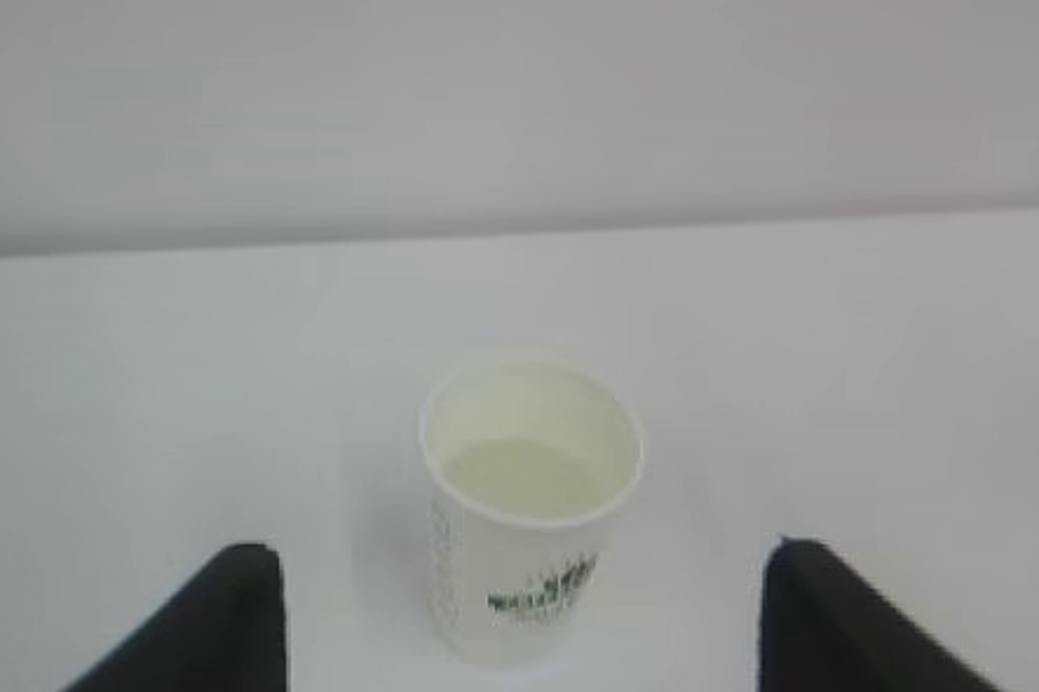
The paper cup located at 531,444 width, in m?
That'd be about 0.07 meters.
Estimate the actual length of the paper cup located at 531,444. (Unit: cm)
I make the paper cup located at 531,444 about 12 centimeters.
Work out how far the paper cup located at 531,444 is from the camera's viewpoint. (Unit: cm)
It's about 46 centimeters away.
